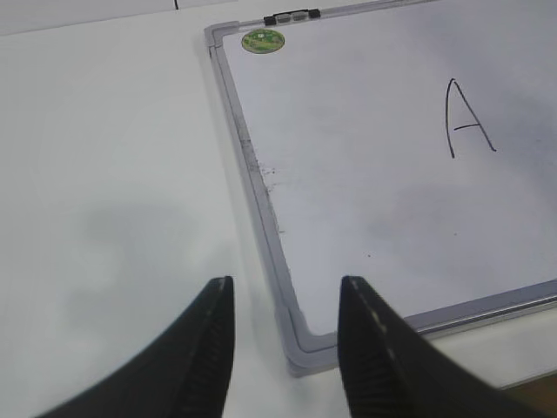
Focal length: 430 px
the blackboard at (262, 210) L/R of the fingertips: left
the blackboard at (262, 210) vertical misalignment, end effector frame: 7.2 cm down
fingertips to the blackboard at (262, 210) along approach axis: 24.8 cm
